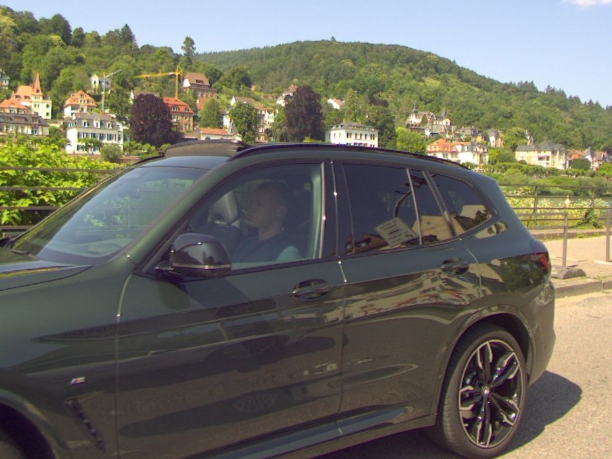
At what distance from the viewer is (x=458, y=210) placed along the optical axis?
145 inches

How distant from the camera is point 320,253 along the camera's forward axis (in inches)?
127

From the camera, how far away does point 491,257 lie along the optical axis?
11.9ft

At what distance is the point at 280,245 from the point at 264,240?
146 mm

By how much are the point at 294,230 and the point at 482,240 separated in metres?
1.11

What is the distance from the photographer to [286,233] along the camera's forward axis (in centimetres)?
325

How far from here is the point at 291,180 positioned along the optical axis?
3254 mm

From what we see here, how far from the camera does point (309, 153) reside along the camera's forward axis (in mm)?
3092

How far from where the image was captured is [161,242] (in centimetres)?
253

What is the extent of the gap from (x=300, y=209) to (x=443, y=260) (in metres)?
0.82

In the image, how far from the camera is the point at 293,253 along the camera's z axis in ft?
10.5

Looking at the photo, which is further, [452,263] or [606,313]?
[606,313]

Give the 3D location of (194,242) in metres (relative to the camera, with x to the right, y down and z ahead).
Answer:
(-0.45, 0.05, 2.40)

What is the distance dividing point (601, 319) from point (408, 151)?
15.3 feet

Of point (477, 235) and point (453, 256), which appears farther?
point (477, 235)

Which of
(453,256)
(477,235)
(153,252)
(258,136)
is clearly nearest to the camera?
(153,252)

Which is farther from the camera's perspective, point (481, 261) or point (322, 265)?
point (481, 261)

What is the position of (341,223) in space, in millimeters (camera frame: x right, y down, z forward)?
(159, -30, 2967)

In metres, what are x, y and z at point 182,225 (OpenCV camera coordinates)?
(-0.52, -0.01, 2.51)

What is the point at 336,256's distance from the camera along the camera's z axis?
9.93 ft

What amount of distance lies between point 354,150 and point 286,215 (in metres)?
0.49

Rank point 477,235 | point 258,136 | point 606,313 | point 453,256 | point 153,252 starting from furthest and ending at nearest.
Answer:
point 606,313
point 477,235
point 453,256
point 258,136
point 153,252

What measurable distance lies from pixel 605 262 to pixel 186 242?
9.75 metres
